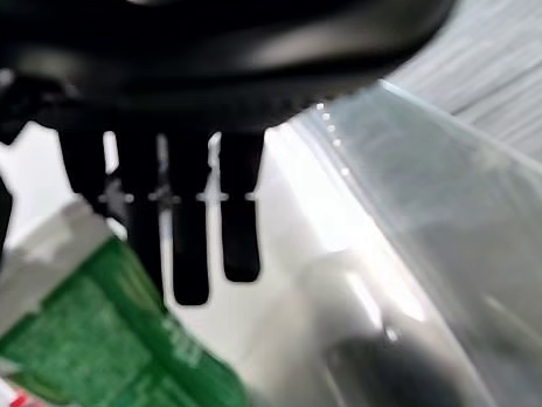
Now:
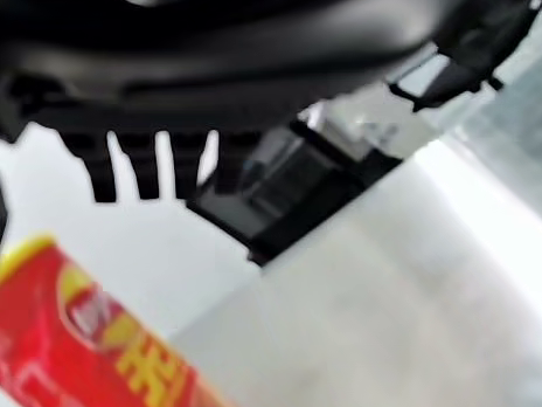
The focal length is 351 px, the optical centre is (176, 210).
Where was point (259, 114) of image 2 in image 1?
on the gripper
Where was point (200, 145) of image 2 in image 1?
on the gripper
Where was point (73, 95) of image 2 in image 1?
on the gripper
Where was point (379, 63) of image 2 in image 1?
on the gripper
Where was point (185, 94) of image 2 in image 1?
on the gripper
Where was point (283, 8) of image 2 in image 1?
on the gripper
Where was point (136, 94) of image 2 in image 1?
on the gripper
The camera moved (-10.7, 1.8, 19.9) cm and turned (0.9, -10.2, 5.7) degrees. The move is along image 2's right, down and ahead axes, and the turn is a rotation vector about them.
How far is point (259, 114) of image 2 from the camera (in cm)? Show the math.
Match in image 1: it moves with the camera, so can't triangulate
Depth by eye ≈ 7.1 cm
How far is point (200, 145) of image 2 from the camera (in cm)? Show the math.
Match in image 1: it moves with the camera, so can't triangulate
Depth by eye ≈ 10.6 cm
